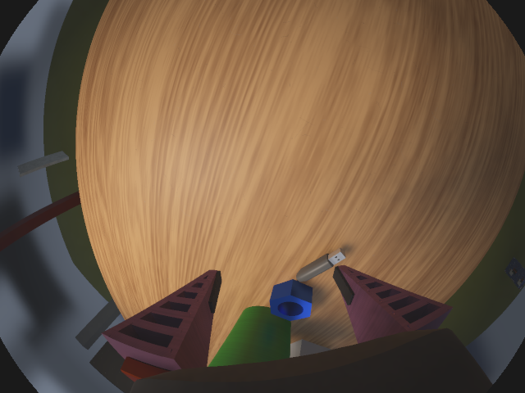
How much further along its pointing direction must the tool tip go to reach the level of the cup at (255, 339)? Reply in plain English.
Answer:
About 0.03 m.
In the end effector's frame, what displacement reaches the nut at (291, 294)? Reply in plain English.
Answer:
Move the gripper 0.02 m right, 0.06 m down and 0.05 m forward.
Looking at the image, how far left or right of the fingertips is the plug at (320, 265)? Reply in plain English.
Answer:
Probably 0.04 m right.
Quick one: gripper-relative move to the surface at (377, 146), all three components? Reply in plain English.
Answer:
That's 0.07 m right, 0.06 m up and 0.04 m forward.
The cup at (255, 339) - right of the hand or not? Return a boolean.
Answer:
False
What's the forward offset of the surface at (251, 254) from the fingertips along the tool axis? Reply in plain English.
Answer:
0.07 m from the fingertips.
